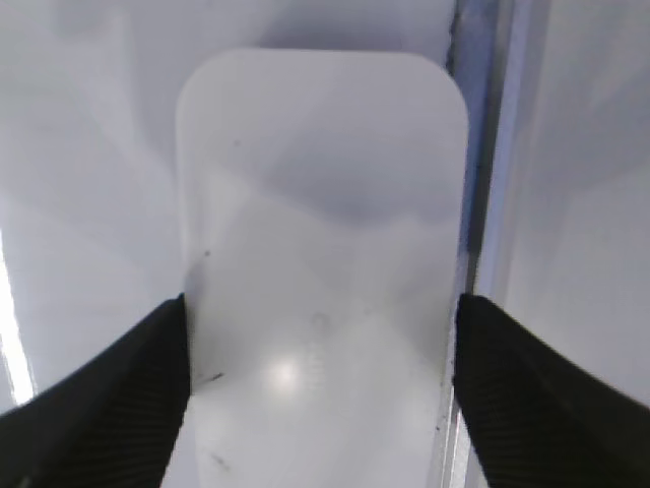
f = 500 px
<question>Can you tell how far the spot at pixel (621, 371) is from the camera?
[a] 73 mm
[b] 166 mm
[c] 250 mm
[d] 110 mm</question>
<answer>b</answer>
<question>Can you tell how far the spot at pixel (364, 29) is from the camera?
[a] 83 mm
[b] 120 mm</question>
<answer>b</answer>
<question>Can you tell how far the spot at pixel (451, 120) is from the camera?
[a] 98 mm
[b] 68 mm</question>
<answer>a</answer>
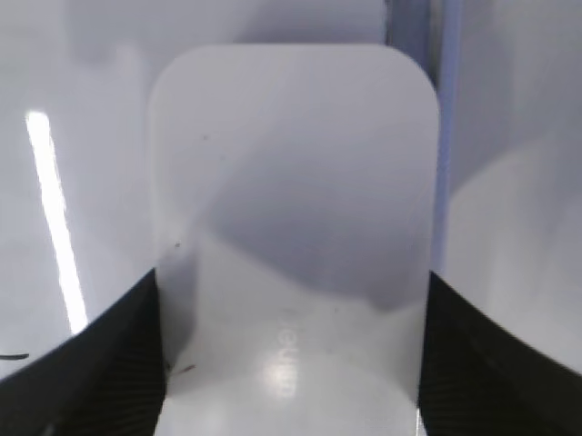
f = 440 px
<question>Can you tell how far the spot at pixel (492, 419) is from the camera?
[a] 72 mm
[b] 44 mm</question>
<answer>a</answer>
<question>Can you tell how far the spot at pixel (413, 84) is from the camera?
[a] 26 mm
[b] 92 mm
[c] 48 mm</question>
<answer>b</answer>
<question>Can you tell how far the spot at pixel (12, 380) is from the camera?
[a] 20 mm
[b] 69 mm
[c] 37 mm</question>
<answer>b</answer>
